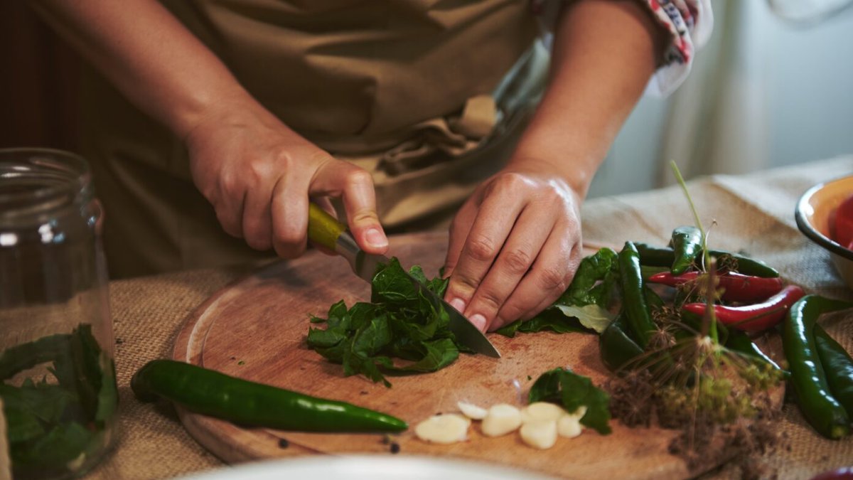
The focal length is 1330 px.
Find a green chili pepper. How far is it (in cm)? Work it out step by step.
Location: (253, 400)
Opposite edges: (133, 377), (404, 429)
Size in the image = √((404 − 133)² + (429 − 377)²) = 276 px
Physical size ≈ 13.9 cm
Distance from the camera = focal length × physical size ÷ size in the image = 1330 × 13.9 ÷ 276 = 67.0 cm
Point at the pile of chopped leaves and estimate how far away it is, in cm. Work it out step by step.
Location: (388, 328)
Opposite edges: (308, 343), (448, 316)
Size in the image = √((448 − 308)² + (343 − 316)²) = 143 px
Physical size ≈ 7.9 cm
Distance from the camera = focal length × physical size ÷ size in the image = 1330 × 7.9 ÷ 143 = 73.5 cm
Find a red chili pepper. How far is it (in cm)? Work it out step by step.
Location: (728, 285)
Opposite edges: (650, 276), (781, 289)
Size in the image = √((781 − 650)² + (289 − 276)²) = 132 px
Physical size ≈ 7.8 cm
Distance from the camera = focal length × physical size ÷ size in the image = 1330 × 7.8 ÷ 132 = 78.6 cm
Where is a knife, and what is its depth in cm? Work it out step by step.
Location: (367, 269)
Opposite edges: (308, 216), (499, 355)
Size in the image = √((499 − 308)² + (355 − 216)²) = 236 px
Physical size ≈ 13.8 cm
Distance from the camera = focal length × physical size ÷ size in the image = 1330 × 13.8 ÷ 236 = 77.8 cm
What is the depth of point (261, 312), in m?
0.795
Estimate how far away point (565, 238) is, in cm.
78.0
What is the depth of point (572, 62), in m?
0.892
